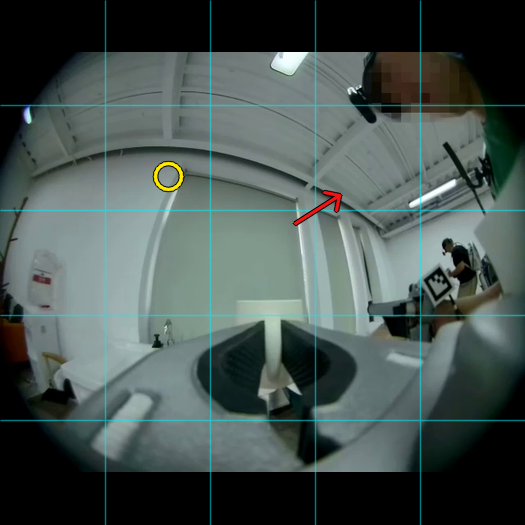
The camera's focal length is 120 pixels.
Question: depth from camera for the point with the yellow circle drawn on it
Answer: 1.03 m.

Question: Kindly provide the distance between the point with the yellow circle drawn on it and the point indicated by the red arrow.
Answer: 2.78 m.

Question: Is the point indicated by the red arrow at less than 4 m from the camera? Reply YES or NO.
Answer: YES.

